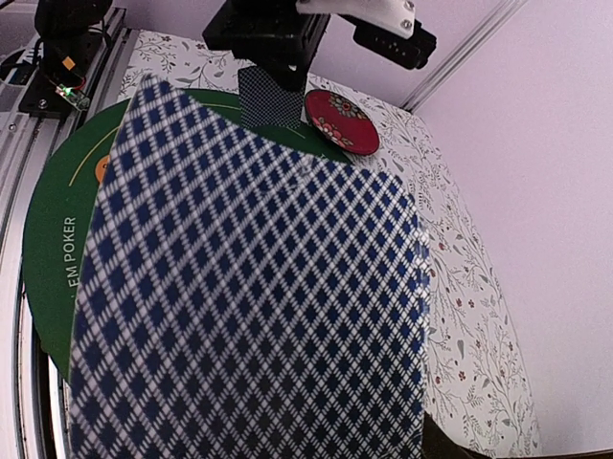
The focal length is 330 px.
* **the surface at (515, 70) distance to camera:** 56.9cm
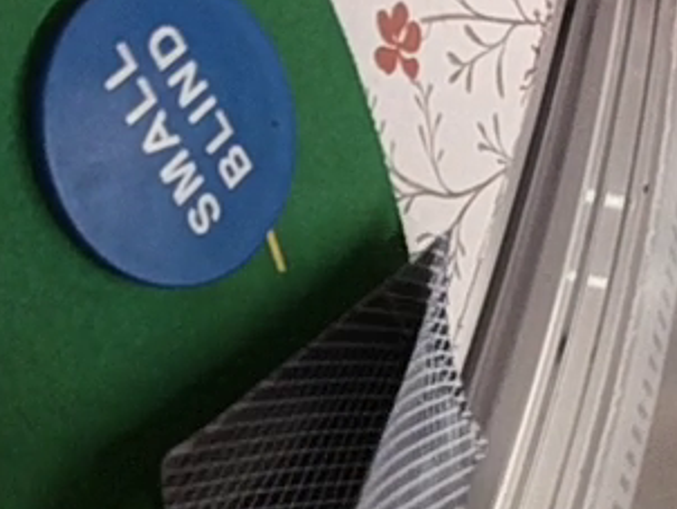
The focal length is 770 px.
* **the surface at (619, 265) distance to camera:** 27.4cm
